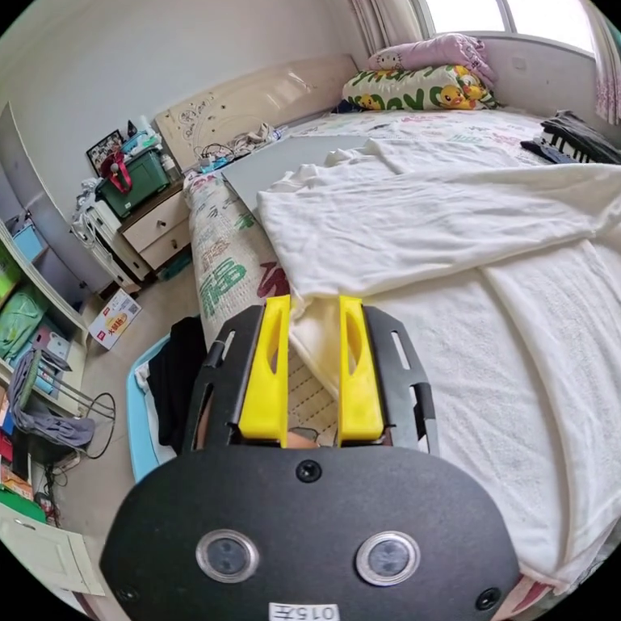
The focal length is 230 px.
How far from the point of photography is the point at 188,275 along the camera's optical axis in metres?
1.770

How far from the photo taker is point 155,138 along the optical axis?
1.366m

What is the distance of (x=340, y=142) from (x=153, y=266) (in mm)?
1860

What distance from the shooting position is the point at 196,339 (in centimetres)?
66.6

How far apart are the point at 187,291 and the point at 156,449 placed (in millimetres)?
1333

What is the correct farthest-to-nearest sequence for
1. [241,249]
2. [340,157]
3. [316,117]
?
[316,117] > [340,157] > [241,249]

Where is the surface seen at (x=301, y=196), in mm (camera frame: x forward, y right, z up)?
(456, -20, 249)

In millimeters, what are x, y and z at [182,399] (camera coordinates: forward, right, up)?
(536, -348, -247)

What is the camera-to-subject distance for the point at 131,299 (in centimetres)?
162.6

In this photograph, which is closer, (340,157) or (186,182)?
(340,157)

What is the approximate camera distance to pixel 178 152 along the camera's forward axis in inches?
67.14

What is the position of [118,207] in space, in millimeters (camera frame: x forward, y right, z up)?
(1477, -1775, 904)

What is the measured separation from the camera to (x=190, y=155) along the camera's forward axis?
178.3 cm

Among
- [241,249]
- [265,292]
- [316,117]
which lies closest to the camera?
[265,292]

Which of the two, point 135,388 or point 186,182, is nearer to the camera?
point 135,388

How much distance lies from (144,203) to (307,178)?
2006mm

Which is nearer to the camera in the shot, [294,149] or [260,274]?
[260,274]

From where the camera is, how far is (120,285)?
1.687m

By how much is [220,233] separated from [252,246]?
21.1cm

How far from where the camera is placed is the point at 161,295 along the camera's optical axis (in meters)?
1.754

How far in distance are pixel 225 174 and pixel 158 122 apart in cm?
153.0

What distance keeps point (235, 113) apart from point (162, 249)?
163.8 cm

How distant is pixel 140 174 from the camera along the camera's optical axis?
4.692ft
